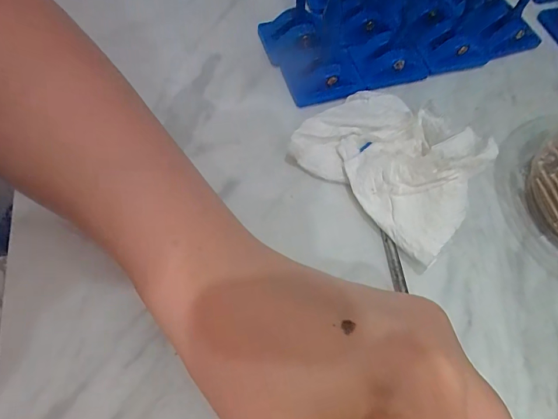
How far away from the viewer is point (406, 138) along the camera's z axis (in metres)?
0.202

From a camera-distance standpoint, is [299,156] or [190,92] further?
[190,92]

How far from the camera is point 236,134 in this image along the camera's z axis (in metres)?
0.215

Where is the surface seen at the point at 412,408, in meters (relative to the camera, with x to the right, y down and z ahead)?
(0.035, 0.051, 0.099)

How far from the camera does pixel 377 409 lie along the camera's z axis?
10.2 centimetres

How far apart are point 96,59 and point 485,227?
0.694 ft

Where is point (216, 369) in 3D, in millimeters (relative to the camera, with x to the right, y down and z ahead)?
(-19, 49, 116)

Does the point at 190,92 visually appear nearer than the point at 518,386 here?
No

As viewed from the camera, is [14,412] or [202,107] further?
[202,107]

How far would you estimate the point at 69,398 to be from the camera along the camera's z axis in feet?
0.519

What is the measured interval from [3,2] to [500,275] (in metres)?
0.273

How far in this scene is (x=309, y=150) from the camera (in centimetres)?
20.6

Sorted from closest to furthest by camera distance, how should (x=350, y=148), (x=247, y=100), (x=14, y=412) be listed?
1. (x=14, y=412)
2. (x=350, y=148)
3. (x=247, y=100)

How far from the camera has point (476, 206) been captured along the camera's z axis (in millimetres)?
204

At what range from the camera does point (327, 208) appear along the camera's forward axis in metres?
0.201

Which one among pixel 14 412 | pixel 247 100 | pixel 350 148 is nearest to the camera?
pixel 14 412

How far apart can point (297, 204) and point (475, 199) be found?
0.317 ft

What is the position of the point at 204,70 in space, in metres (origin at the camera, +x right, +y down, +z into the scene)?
(-0.046, -0.085, 0.234)

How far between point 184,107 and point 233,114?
0.097ft

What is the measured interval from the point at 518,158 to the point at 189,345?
207mm

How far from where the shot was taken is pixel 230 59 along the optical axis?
0.779ft

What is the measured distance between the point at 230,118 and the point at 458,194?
12.8 centimetres

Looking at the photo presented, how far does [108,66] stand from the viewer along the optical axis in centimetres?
18.2
